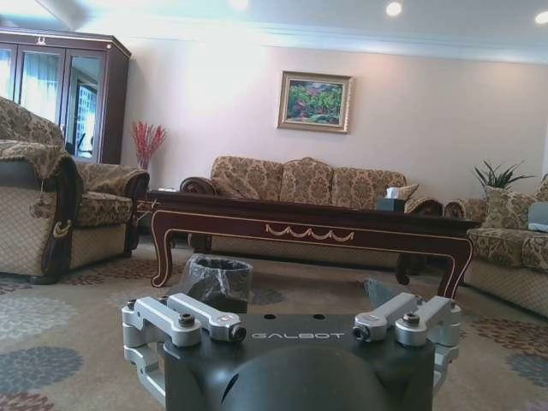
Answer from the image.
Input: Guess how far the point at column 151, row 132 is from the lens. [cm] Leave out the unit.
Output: 377
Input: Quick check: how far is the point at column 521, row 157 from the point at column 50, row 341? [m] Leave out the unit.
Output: 4.39
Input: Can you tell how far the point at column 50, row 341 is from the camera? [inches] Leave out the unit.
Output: 41
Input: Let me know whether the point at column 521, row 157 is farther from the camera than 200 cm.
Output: yes
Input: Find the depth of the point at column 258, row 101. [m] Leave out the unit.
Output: 3.77
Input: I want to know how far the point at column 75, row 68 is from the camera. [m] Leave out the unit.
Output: 3.47
